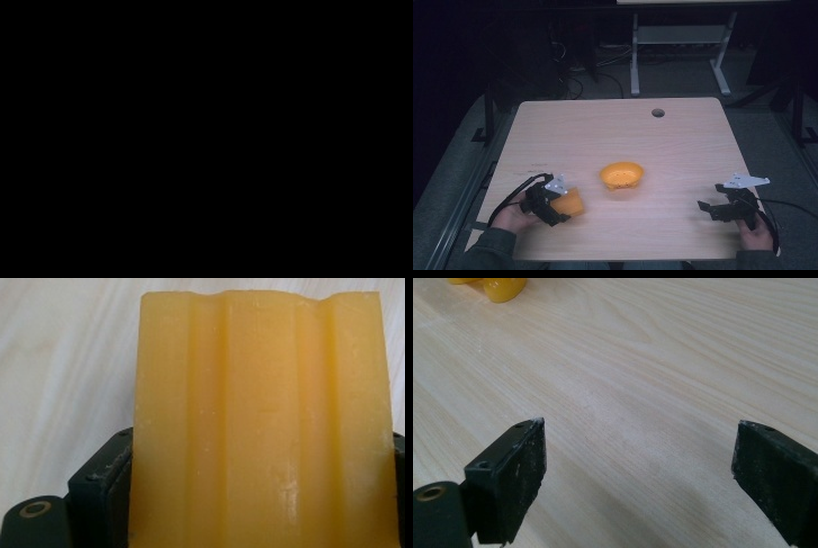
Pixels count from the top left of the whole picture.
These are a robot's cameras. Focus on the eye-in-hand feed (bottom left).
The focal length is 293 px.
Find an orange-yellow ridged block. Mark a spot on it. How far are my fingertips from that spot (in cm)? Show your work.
Where the fingertips would meet: at (254, 444), depth ≈ 11.4 cm
Orange-yellow ridged block: at (260, 438), depth ≈ 7.4 cm
Ahead = object depth - fingertip depth = 7.4 - 11.4 = -4.0 cm
Right of the fingertips ≈ -0.2 cm
Down from the fingertips ≈ -0.4 cm
Total distance = √(ahead² + right² + down²) = √((-4.0)² + (-0.2)² + (-0.4)²) = 4.0 cm
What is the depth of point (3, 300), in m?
0.142
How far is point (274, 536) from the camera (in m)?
0.071
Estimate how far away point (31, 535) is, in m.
0.056
